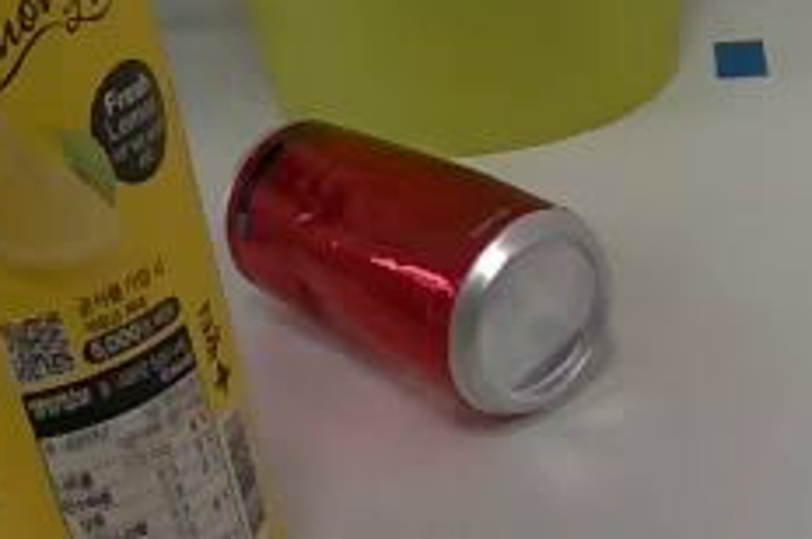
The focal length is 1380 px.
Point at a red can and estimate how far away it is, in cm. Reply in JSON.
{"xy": [474, 288], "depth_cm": 31.6}
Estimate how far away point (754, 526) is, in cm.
29.9
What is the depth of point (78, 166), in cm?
21.4
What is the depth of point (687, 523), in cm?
30.2
